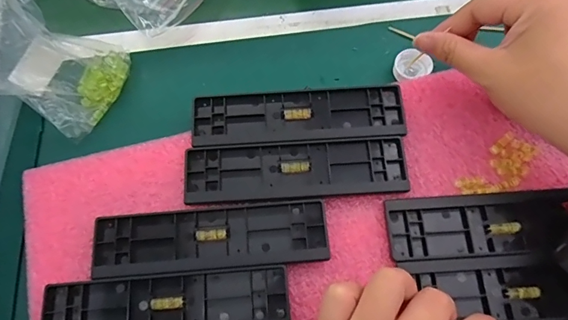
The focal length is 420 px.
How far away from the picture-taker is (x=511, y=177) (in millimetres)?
299

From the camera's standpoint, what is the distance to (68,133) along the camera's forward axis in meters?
0.33

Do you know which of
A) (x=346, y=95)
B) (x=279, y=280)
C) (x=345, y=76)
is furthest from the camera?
(x=345, y=76)

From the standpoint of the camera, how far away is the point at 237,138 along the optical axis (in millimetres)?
311

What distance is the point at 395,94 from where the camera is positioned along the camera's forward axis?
31.9 centimetres

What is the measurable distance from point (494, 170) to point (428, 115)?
6.2 centimetres

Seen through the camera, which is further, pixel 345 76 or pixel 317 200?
pixel 345 76

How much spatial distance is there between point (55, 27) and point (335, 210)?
0.31 metres

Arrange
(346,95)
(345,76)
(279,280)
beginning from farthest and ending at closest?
(345,76) → (346,95) → (279,280)

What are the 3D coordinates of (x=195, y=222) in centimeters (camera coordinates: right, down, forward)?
(-6.2, 4.4, 29.1)

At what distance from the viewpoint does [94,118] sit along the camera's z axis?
1.131 ft

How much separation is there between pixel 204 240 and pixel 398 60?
0.708 ft

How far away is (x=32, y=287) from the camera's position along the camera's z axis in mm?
279

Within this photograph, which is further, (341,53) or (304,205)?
(341,53)

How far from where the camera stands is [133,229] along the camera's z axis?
0.29 meters

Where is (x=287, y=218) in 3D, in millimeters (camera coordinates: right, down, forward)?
(3, 41, 292)

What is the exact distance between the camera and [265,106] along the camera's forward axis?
0.32 meters

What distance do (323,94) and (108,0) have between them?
0.24 m

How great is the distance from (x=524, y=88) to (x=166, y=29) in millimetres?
291

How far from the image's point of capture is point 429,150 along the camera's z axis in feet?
1.02

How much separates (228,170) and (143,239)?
0.07 meters

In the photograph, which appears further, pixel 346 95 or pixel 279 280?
pixel 346 95

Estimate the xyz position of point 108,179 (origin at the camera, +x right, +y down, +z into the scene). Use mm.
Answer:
(-131, 15, 309)
